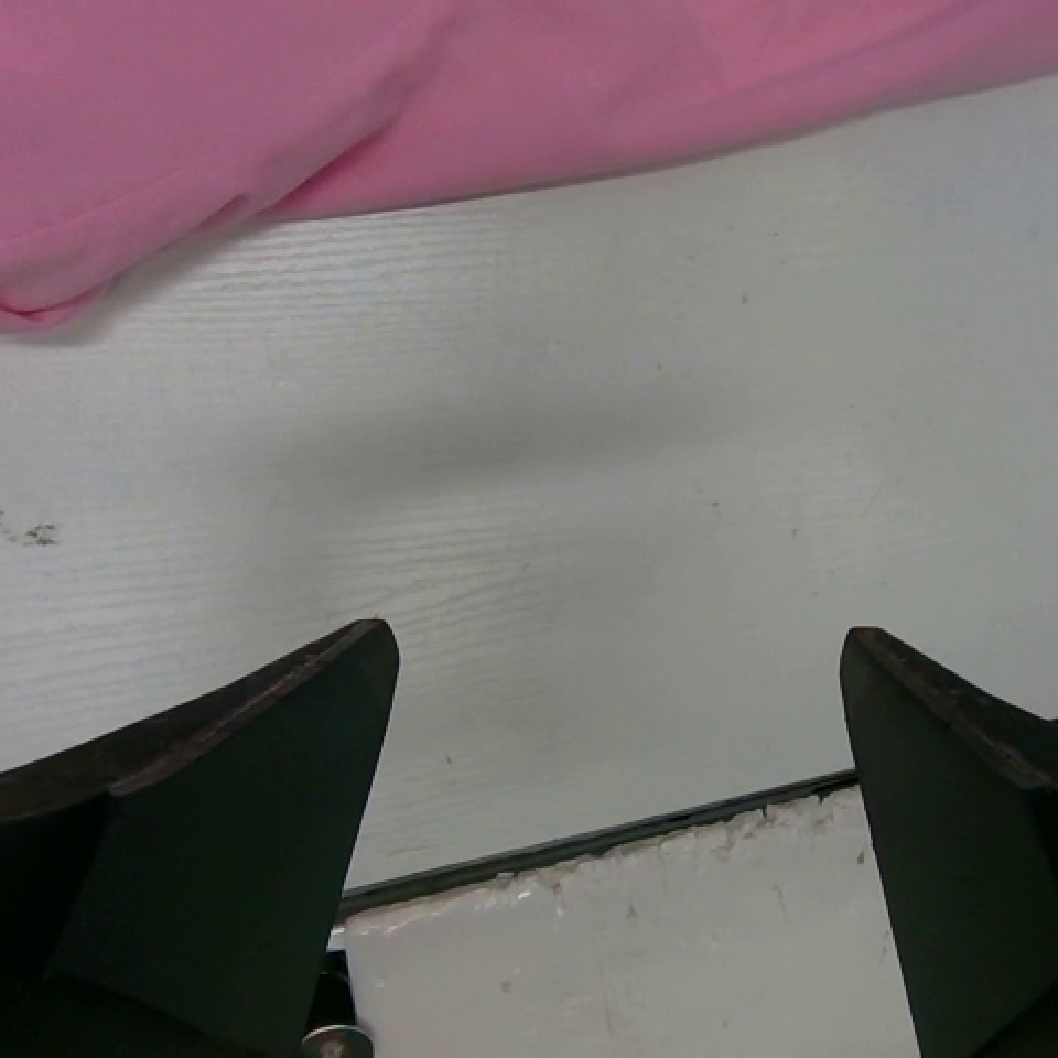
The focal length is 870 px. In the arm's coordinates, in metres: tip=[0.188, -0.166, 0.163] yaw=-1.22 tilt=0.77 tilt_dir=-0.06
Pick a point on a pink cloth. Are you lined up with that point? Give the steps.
Pink cloth: at (122, 126)
Where the gripper would land if lowered straight down: (470, 515)
Offset right in the picture: about -0.092 m
Offset up in the picture: about 0.112 m
Picture right, in the arm's axes = (cos(yaw), sin(yaw)) = (cos(-1.22), sin(-1.22)) = (0.344, -0.939)
Picture up, in the arm's axes = (-sin(yaw), cos(yaw)) = (0.939, 0.344)
Move = offset right * picture right + offset up * picture up = -0.092 * (0.344, -0.939) + 0.112 * (0.939, 0.344) = (0.074, 0.125) m
New position = tip + move = (0.188, -0.166) + (0.074, 0.125) = (0.262, -0.041) m
Length of the move = sqrt(0.074^2 + 0.125^2) = 0.145 m
Lined up (within 0.02 m)? 0.145 >= 0.02, so no
